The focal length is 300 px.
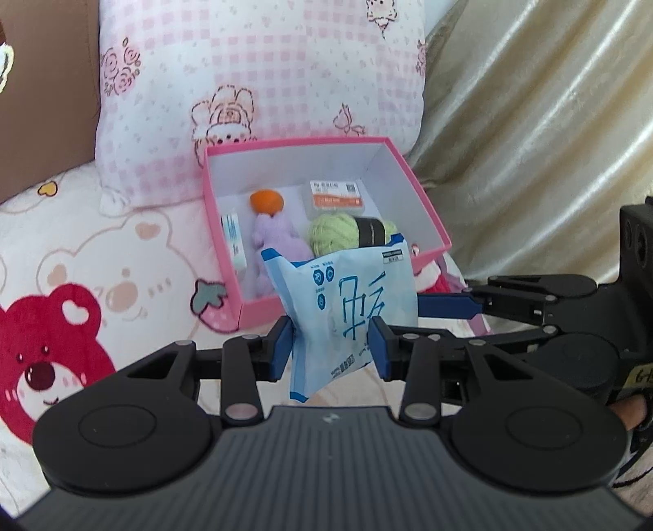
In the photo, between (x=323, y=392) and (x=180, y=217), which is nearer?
(x=323, y=392)

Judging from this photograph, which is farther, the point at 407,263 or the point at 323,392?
the point at 323,392

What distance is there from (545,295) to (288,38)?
44.2 cm

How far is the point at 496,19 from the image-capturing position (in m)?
0.48

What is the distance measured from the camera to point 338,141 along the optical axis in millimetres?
418

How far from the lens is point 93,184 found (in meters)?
0.35

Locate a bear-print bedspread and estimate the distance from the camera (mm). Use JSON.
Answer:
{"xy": [82, 286], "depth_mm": 296}

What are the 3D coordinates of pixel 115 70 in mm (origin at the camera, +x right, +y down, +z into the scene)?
(-277, -235, 269)

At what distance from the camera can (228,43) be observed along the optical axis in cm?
32.4

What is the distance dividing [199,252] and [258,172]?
0.14 metres

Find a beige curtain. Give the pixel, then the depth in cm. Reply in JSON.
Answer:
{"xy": [530, 122], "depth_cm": 52.4}

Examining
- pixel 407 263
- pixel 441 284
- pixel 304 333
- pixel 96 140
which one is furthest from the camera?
pixel 441 284

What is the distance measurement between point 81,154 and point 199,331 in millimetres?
330

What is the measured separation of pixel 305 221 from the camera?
1.497 ft

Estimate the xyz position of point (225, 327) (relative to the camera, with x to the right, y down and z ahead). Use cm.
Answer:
(-12.6, 9.2, 34.9)

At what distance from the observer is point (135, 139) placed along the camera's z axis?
1.030 ft

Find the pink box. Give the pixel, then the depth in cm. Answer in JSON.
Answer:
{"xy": [424, 213], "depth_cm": 42.1}

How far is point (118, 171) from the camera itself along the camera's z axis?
1.052 feet

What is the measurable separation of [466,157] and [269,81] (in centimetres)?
57.5

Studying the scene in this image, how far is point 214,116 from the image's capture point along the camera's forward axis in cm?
36.3
